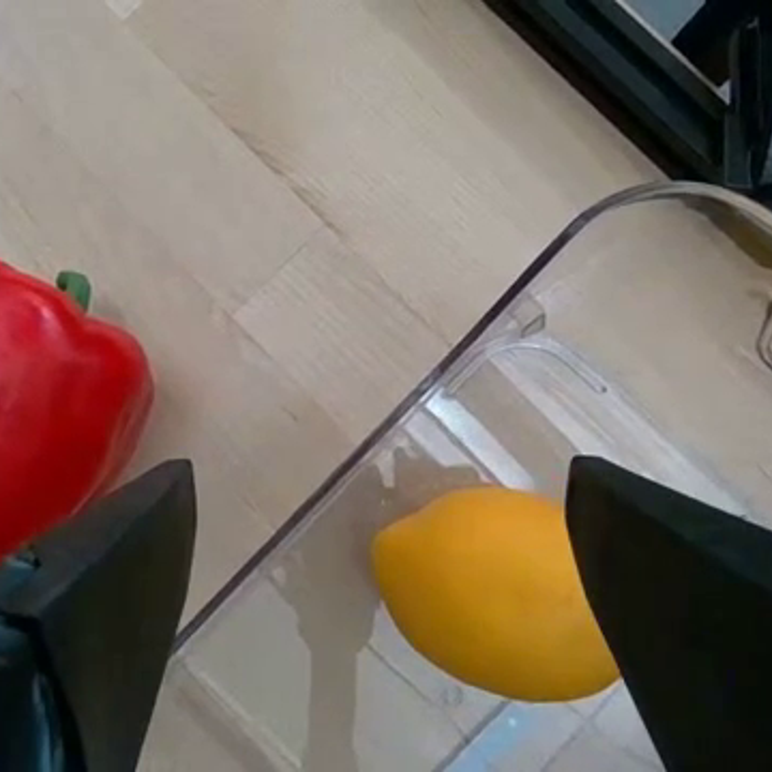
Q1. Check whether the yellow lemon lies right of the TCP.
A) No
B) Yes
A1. B

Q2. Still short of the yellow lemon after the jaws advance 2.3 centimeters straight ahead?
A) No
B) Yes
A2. B

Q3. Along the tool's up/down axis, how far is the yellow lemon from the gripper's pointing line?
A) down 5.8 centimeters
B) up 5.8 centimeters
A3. A

